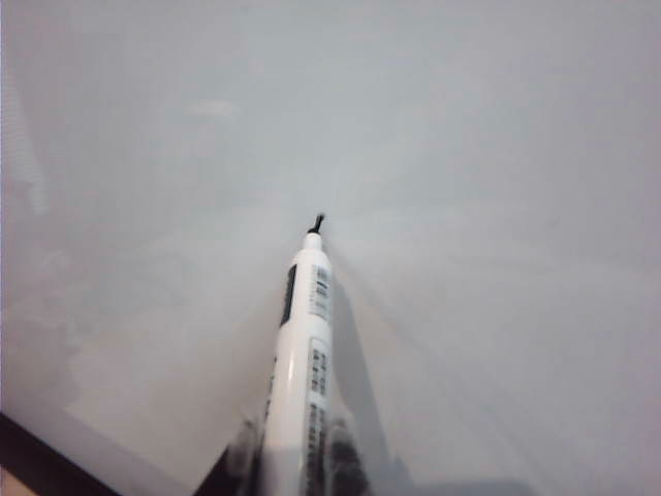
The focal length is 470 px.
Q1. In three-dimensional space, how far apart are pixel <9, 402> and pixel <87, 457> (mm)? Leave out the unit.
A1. 137

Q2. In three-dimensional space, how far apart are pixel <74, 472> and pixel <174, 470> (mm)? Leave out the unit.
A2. 188

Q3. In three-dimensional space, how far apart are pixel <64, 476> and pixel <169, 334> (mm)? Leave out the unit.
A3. 290

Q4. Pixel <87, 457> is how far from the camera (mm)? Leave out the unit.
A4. 421

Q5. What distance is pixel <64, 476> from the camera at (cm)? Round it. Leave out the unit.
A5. 46

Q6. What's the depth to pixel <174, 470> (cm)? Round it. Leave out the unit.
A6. 34

